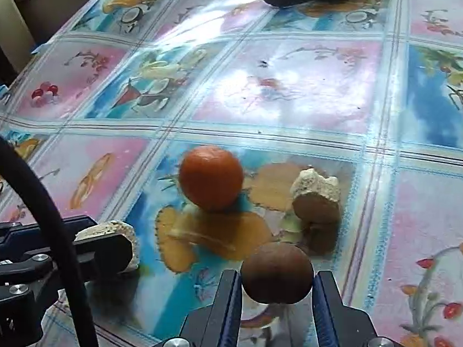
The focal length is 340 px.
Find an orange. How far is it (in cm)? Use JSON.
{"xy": [211, 174], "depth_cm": 16.9}
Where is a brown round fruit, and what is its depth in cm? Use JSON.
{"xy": [278, 273], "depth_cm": 11.6}
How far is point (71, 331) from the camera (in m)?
0.155
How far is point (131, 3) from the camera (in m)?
0.393
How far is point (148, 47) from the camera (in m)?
0.361
